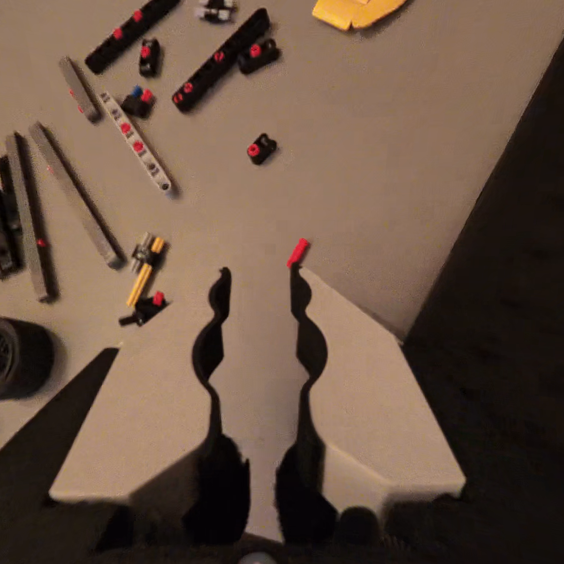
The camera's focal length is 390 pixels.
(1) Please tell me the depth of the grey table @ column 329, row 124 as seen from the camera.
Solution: 20.8 cm
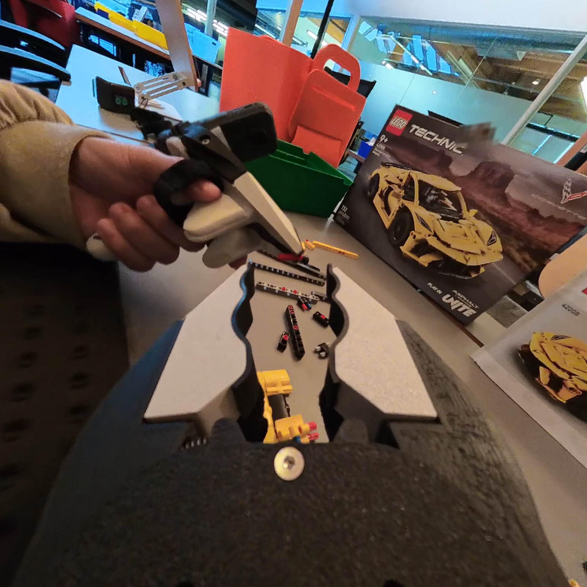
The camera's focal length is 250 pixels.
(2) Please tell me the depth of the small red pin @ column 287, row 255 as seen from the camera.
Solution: 16.5 cm
